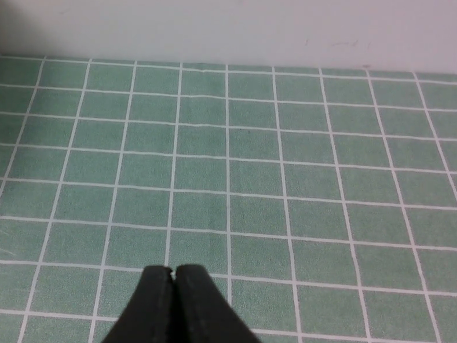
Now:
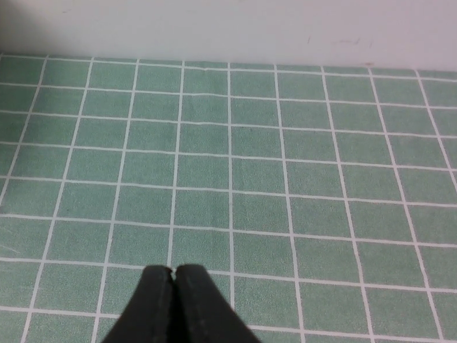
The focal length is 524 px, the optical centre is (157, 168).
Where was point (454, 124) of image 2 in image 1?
[452, 127]
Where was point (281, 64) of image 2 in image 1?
[278, 66]
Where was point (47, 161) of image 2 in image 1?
[44, 163]
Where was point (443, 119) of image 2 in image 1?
[441, 121]
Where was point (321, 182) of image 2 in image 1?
[319, 185]
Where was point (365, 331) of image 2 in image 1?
[362, 334]
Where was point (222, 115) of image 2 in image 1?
[219, 117]
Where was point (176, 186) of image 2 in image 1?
[173, 188]
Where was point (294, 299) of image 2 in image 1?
[292, 302]
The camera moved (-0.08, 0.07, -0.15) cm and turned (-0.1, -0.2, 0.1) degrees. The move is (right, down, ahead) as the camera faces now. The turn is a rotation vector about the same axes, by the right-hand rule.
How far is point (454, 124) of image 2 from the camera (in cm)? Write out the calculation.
Match in image 1: (452, 127)
Lens distortion: small
Corrected for the turn = (452, 127) rotated by (0.1, 0.2, -0.1) degrees = (454, 125)
Parallax in y = 125 − 124 = 1 px, too small to triangulate
Depth by eye ≈ 50.2 cm
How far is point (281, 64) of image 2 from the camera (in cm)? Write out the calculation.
Match in image 1: (278, 66)
Lens distortion: small
Corrected for the turn = (278, 66) rotated by (0.1, 0.2, -0.1) degrees = (280, 65)
Parallax in x = 280 − 281 = -1 px, too small to triangulate
Depth by eye ≈ 55.8 cm
